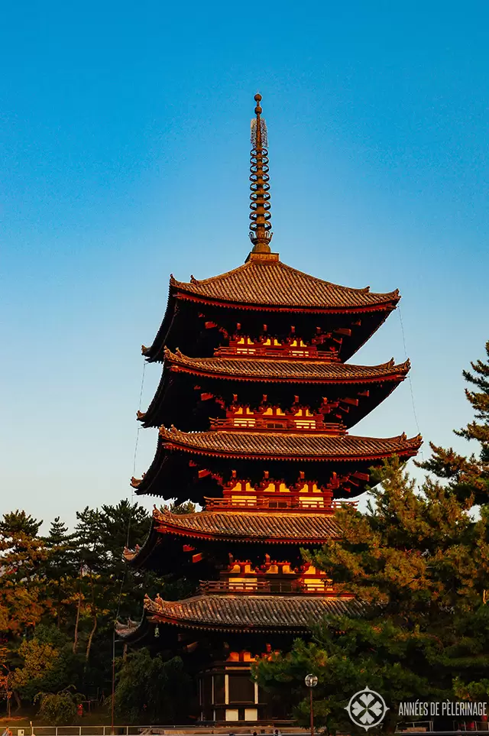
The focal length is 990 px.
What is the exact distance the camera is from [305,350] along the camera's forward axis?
45062mm

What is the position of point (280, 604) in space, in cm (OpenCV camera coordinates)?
(137, 912, 3816)

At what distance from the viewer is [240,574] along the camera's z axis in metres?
39.3

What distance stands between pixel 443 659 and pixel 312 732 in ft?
13.9

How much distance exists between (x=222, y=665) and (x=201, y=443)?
28.4ft

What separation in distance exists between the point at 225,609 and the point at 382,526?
897 centimetres

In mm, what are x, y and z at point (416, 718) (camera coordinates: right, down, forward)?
(5224, 10634, 29953)

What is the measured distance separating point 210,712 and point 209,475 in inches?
369

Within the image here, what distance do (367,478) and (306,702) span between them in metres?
16.3

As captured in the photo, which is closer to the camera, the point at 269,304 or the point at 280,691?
the point at 280,691

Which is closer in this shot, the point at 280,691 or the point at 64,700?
the point at 280,691

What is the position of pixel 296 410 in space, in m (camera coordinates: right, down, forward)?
(2.27, 1.89, 43.53)

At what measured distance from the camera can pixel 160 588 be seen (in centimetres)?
7756

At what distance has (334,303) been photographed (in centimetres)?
4428

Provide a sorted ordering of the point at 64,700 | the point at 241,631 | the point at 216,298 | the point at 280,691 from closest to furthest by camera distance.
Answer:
the point at 280,691
the point at 241,631
the point at 216,298
the point at 64,700

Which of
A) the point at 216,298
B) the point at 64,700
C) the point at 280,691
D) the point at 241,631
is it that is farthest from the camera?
the point at 64,700

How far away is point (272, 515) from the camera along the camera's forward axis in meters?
40.4

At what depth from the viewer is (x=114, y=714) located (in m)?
63.5

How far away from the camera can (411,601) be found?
30.0 m

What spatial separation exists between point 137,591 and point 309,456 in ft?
142

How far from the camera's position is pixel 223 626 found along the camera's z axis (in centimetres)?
3616

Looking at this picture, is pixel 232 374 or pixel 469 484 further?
pixel 232 374

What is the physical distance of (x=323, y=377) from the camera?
42.0 metres
